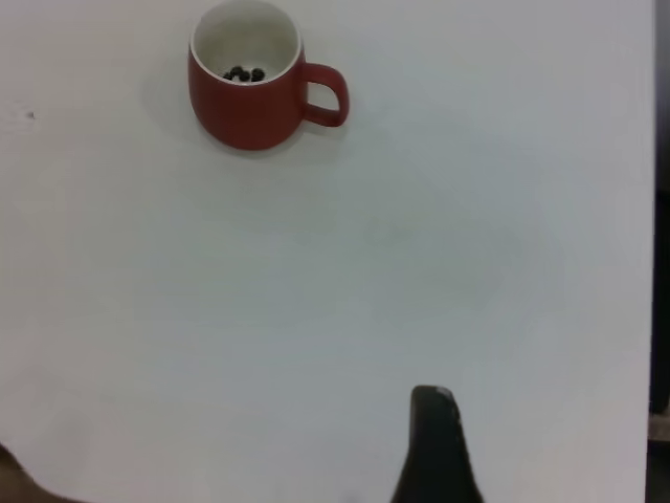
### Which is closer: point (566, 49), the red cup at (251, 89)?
red cup at (251, 89)

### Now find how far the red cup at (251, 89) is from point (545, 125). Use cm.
25.9

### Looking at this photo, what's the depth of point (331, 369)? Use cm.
46.0

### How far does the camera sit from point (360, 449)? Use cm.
44.2

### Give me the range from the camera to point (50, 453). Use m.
0.425

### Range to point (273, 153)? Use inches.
20.5

